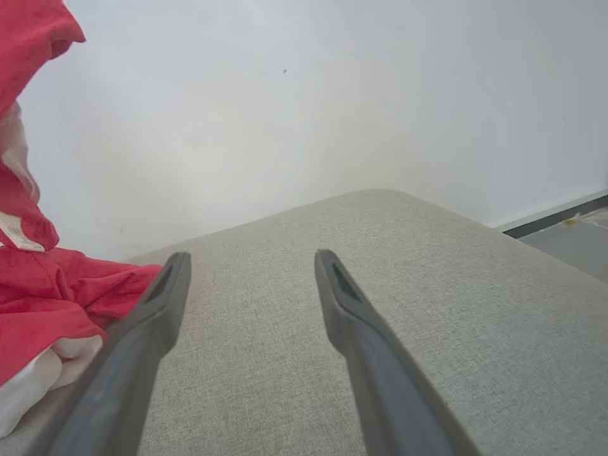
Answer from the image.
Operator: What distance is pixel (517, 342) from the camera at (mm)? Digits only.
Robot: 220
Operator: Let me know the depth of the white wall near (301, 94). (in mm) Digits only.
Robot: 599
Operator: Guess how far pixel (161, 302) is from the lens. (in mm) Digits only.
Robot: 79
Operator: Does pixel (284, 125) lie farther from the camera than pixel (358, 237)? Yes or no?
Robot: yes
